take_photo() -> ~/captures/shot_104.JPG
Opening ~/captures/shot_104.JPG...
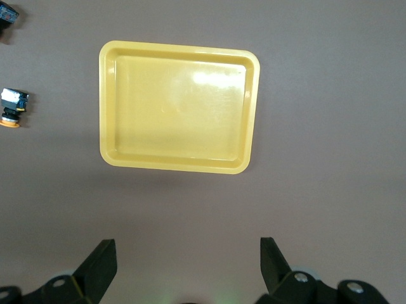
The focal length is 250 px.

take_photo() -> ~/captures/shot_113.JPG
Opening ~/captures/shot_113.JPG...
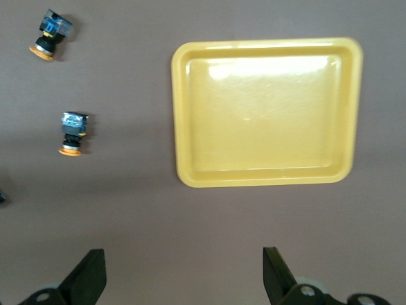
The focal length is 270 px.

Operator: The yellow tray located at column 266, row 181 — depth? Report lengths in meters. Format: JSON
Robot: {"value_m": 0.514}
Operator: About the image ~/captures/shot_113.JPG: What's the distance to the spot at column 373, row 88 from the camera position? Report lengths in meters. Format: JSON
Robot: {"value_m": 0.499}
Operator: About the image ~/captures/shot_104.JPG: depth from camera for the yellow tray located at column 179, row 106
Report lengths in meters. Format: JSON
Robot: {"value_m": 0.543}
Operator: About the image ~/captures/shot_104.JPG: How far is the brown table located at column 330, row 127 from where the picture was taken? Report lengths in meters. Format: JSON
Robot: {"value_m": 0.549}
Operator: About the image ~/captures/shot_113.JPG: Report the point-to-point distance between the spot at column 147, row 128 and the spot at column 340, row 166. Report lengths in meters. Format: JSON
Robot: {"value_m": 0.379}
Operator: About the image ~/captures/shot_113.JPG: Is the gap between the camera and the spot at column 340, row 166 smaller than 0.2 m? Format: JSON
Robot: {"value": false}
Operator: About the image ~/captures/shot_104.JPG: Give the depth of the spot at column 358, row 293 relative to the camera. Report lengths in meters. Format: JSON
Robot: {"value_m": 0.091}
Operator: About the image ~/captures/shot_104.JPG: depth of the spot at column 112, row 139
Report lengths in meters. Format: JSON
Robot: {"value_m": 0.551}
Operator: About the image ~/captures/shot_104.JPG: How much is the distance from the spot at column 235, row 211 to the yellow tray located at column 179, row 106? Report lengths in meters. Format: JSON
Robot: {"value_m": 0.280}
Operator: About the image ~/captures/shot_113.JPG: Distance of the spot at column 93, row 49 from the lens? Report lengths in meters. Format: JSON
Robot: {"value_m": 0.483}
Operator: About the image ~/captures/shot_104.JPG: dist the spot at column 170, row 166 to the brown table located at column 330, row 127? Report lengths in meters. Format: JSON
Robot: {"value_m": 0.369}
